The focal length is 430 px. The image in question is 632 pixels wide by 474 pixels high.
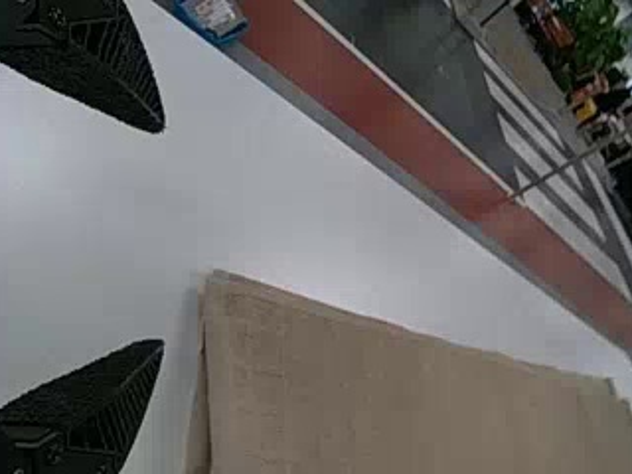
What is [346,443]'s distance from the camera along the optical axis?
12.98 inches

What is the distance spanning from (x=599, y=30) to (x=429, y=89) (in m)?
5.928

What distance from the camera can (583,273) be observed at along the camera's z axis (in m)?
3.954

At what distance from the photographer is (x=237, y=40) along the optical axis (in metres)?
2.047

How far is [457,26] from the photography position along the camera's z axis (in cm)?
577.3

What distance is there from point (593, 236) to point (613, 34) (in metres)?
4.629

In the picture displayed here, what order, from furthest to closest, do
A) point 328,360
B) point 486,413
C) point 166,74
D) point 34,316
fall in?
1. point 486,413
2. point 166,74
3. point 328,360
4. point 34,316

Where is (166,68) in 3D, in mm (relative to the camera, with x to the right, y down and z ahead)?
(-141, -160, 408)

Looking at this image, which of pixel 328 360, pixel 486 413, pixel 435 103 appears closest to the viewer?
pixel 328 360

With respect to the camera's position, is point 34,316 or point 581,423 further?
point 581,423

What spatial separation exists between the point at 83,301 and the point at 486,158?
3869mm

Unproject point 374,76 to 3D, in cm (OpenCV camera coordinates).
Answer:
(40.6, -111.6, 293.9)

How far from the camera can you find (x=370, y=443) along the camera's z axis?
34.4cm

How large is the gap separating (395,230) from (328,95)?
1.974m

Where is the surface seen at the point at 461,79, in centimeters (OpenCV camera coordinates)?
(154.2, -166.7, 445.7)

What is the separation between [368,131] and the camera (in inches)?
97.44

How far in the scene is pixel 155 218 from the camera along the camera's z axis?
32.6cm

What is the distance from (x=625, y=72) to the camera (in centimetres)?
703.4

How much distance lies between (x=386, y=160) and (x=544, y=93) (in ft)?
20.969

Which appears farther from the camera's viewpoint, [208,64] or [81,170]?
[208,64]

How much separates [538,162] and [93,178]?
17.882ft

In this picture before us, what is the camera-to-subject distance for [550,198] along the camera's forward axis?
172.01 inches

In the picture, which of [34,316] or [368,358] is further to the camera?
[368,358]
